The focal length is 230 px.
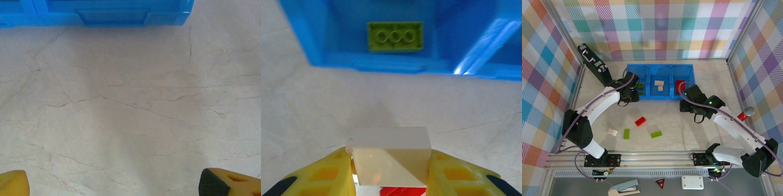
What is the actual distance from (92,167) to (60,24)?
0.547 ft

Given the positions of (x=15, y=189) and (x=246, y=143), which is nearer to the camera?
(x=15, y=189)

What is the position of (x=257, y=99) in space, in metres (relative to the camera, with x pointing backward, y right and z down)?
(-0.273, 0.146, 0.002)

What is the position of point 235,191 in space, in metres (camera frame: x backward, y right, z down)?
(-0.073, 0.033, 0.029)

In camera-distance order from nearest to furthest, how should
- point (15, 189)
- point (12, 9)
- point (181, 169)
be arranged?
1. point (15, 189)
2. point (12, 9)
3. point (181, 169)

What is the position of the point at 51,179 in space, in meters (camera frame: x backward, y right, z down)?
(-0.261, -0.094, 0.097)

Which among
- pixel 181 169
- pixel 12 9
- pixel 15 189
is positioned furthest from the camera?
pixel 181 169

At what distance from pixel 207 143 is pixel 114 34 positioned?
169 millimetres

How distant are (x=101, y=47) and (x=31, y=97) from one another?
4.15 inches

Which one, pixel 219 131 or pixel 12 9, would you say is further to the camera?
pixel 219 131

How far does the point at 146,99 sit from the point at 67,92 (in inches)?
3.77

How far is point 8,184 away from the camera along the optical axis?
0.073m

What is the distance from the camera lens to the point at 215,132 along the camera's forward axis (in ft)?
0.884

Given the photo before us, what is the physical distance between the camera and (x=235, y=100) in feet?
0.894

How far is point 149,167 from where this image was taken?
265mm

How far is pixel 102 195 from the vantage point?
0.857ft

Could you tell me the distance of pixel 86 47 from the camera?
0.899 feet

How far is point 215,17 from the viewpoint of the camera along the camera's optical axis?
0.279m

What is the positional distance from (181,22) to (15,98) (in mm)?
212

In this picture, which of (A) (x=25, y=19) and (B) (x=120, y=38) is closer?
(A) (x=25, y=19)

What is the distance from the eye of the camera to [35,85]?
26.9 centimetres

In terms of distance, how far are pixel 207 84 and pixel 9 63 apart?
24.4 cm

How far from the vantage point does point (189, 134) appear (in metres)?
0.269
